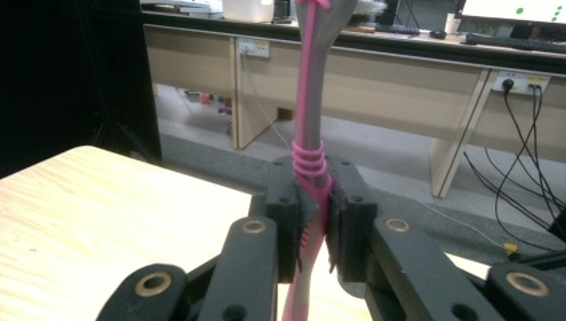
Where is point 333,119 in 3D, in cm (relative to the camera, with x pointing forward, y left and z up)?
(222.5, -38.7, 31.1)

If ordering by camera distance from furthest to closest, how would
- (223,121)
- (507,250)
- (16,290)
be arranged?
(223,121), (507,250), (16,290)

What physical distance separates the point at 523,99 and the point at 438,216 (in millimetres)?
590

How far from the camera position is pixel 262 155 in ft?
5.694

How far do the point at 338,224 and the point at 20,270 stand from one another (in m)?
0.387

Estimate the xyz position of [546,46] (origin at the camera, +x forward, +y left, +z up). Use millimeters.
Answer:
(1127, -1030, 445)

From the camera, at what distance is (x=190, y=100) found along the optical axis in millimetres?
2444

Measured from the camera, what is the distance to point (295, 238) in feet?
0.253

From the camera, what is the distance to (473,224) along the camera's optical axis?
1.313 meters

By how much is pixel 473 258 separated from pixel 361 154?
0.822 metres

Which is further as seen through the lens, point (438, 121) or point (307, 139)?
point (438, 121)

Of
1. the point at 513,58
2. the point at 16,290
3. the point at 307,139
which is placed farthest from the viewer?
the point at 513,58

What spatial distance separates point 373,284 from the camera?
7.4 centimetres

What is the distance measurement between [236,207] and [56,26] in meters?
1.223

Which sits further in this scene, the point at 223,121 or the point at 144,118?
the point at 223,121

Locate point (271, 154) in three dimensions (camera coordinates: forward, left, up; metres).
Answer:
(1.749, 0.065, 0.035)

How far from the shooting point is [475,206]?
1418 millimetres

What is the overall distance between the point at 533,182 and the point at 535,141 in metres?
0.667

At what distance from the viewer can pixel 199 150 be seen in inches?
69.97

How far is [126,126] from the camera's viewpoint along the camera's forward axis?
1367 millimetres

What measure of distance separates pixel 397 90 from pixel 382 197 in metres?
0.526

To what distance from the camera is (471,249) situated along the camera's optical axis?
3.944 feet
